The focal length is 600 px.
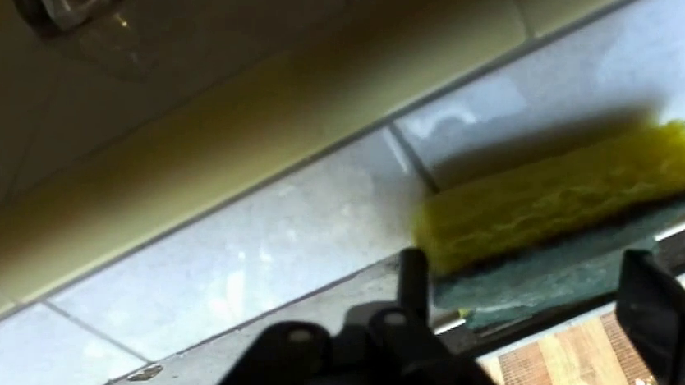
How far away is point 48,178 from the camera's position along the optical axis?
0.561 ft

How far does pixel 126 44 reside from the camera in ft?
0.68

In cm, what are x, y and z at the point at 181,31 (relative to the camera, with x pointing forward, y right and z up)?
(19.1, -4.8, 4.8)

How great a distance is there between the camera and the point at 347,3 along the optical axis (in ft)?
0.47

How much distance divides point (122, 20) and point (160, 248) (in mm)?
106

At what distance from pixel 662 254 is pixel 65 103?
225 mm

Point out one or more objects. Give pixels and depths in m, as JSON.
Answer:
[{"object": "sponge", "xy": [565, 201], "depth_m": 0.141}, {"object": "windowsill", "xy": [254, 255], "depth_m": 0.167}]

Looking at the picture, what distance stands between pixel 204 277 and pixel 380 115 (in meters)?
0.07

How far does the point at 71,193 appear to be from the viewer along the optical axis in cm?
16.3

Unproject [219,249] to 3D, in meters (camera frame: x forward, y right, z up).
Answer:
(0.164, -0.032, -0.015)

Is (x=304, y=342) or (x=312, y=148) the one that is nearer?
(x=304, y=342)

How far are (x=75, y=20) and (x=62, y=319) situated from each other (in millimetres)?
121

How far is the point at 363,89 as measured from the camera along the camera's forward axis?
13.7 centimetres

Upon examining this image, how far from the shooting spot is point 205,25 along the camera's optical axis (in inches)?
7.21

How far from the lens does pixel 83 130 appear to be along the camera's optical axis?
0.18 meters

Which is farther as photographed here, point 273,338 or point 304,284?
point 304,284

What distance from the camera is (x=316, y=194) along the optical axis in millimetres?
154
